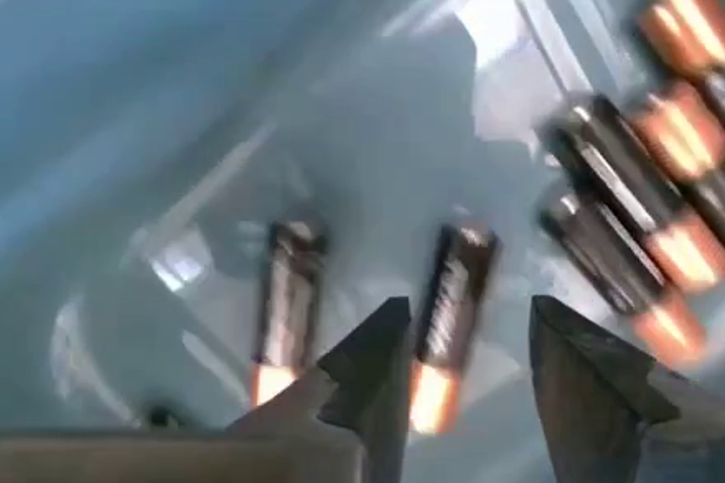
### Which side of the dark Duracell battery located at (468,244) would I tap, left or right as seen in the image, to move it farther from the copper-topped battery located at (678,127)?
Right

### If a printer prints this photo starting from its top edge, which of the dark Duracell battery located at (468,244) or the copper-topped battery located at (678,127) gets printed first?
The copper-topped battery

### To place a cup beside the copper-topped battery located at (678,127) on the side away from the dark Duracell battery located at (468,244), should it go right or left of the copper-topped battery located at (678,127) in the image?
Right

